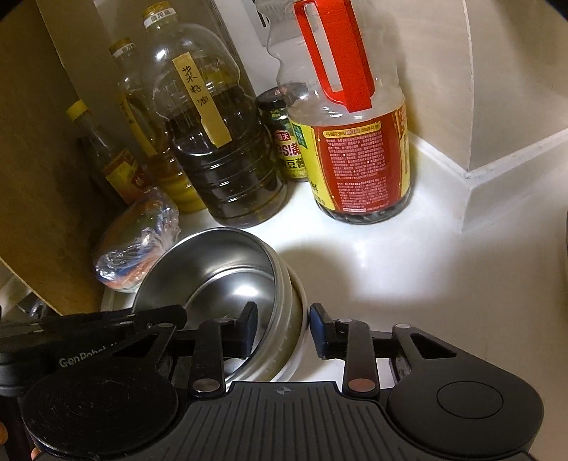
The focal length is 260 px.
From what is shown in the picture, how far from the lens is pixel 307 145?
22.9 cm

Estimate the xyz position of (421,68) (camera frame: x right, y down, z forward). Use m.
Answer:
(0.136, -0.166, 0.182)

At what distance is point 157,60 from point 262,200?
0.204 m

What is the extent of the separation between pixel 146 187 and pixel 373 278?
0.344 meters

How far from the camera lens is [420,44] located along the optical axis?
0.531 feet

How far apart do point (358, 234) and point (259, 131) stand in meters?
0.156

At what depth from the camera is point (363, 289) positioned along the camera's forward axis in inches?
9.06

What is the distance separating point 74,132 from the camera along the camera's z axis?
334mm

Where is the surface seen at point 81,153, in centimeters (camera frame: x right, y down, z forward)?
(-33.1, -16.0, 35.0)

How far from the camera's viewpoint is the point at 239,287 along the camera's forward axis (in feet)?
0.625

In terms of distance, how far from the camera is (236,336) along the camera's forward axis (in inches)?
3.92

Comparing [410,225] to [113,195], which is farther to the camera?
[113,195]

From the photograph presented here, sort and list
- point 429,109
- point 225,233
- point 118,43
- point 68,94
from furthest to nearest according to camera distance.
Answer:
point 68,94, point 118,43, point 429,109, point 225,233

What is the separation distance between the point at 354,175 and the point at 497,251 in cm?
16.3

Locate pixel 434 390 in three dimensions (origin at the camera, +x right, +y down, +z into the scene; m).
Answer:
(0.039, 0.035, 0.051)

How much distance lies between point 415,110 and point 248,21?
0.233 meters

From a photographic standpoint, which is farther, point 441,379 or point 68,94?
point 68,94

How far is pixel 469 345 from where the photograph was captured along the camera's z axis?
0.531ft

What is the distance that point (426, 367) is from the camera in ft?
0.197

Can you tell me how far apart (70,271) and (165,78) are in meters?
0.261

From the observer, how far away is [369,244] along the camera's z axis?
258 mm

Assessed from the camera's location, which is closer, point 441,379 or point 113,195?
point 441,379

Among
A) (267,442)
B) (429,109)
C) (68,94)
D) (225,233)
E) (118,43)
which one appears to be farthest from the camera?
(68,94)
